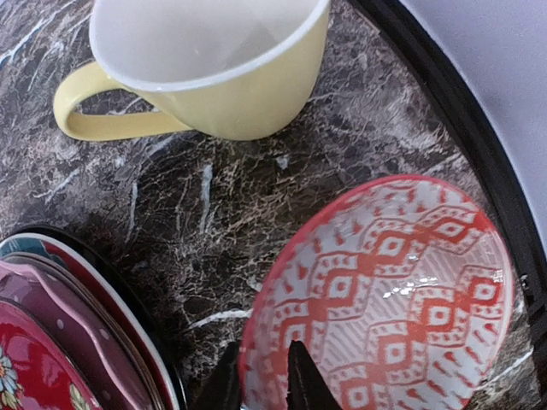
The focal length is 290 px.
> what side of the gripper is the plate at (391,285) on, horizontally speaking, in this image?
right
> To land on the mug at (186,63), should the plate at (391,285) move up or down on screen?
up
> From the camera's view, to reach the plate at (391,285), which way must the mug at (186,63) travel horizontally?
right
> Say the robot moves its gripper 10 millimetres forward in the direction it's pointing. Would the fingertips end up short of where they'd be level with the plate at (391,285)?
yes
